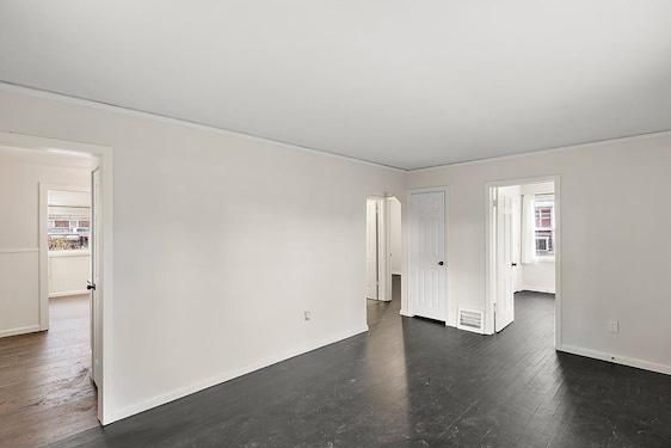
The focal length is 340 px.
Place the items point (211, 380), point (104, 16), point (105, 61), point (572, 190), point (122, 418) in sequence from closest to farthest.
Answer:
point (104, 16)
point (105, 61)
point (122, 418)
point (211, 380)
point (572, 190)

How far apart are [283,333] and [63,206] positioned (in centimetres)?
735

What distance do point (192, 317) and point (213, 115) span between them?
1.84 m

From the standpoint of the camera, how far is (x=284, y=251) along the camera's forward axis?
13.1ft

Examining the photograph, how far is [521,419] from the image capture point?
2630mm

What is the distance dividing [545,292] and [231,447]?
7.54 meters

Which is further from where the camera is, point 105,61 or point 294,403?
point 294,403

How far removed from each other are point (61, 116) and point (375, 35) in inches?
93.3

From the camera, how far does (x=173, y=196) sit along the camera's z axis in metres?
3.10

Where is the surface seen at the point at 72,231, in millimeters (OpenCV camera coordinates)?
(-6267, 180, 8311)

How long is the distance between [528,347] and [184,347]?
13.2ft

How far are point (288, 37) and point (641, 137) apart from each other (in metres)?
3.99

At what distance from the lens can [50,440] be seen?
8.19ft

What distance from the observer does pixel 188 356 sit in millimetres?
3170

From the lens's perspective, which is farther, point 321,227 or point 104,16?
point 321,227

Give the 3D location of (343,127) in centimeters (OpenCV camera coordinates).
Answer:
(8, -94, 335)

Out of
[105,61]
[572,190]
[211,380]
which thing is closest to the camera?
[105,61]

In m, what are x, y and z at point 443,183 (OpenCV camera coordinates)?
(1.69, -0.63, 5.31)

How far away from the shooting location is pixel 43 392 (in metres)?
3.23

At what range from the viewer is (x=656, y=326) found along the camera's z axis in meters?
3.51

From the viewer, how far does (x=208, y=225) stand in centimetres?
333

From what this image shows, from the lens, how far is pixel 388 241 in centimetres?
701
